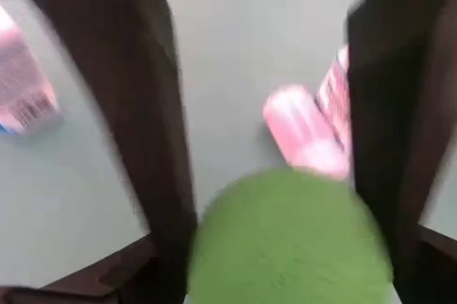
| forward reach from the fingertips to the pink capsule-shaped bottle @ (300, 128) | 8.5 cm |
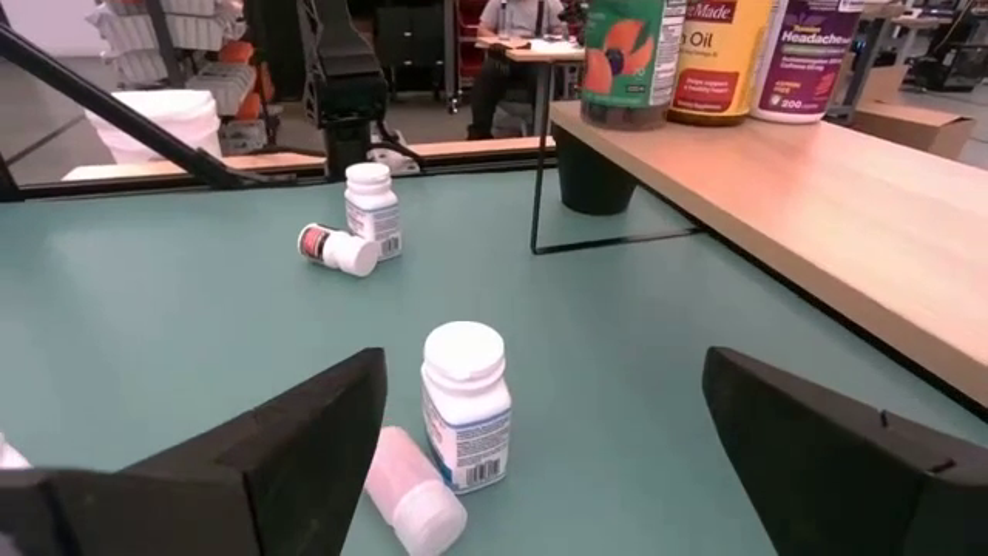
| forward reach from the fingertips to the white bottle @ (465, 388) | 10.6 cm |
